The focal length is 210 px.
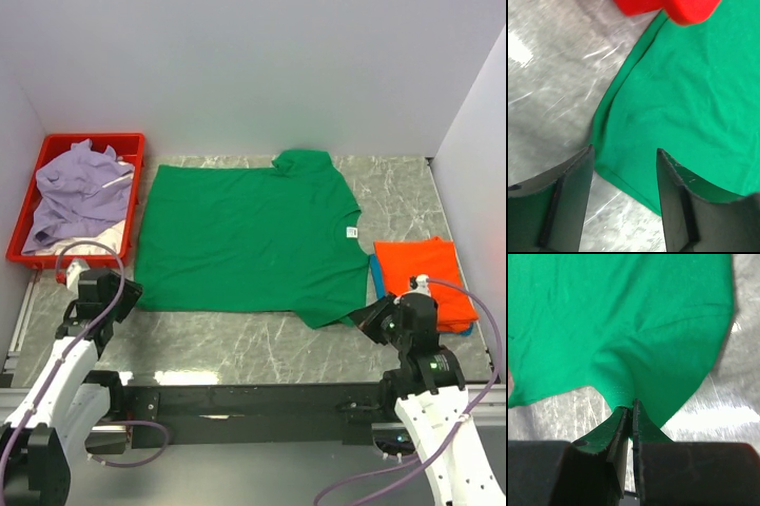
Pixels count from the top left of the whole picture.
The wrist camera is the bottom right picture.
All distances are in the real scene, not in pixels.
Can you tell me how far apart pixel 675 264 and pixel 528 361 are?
415 mm

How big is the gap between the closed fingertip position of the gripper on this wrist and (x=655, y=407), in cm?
7.8

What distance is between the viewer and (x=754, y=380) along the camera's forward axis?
0.17 metres

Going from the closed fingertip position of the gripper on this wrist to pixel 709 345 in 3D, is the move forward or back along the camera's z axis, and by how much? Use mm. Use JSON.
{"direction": "forward", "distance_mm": 36}

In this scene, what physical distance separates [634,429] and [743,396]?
0.12 metres

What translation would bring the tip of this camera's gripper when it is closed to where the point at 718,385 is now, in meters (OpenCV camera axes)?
(0.080, -0.012, 0.039)

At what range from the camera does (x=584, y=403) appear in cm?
34.9

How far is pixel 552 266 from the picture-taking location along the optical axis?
1.132 feet

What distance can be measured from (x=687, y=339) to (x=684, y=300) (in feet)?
0.12

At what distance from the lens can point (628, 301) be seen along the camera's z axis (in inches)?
9.63

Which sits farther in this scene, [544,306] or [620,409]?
[544,306]

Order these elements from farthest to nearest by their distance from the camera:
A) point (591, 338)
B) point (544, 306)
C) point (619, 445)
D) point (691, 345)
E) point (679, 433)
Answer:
point (544, 306) → point (591, 338) → point (679, 433) → point (691, 345) → point (619, 445)

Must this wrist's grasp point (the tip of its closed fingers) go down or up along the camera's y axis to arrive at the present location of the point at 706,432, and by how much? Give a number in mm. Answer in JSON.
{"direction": "down", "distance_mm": 35}

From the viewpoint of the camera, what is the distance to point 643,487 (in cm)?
3.0

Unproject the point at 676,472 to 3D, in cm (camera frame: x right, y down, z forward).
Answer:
(0.6, 1.4, 3.0)

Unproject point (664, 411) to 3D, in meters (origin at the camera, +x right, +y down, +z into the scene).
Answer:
(0.033, 0.034, 0.223)

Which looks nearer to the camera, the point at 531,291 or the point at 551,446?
the point at 551,446

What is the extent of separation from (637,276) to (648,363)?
0.325 ft

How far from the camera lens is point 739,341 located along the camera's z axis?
0.17 metres

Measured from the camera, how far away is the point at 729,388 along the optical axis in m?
0.18

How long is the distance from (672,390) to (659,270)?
124 mm

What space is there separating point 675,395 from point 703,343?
6.0 cm

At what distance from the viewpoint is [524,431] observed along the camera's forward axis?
1.931ft

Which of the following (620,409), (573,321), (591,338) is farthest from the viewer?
(573,321)

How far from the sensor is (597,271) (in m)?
0.27

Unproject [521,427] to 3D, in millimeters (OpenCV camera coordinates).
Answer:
(-324, 138, 601)

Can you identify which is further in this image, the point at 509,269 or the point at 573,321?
the point at 509,269
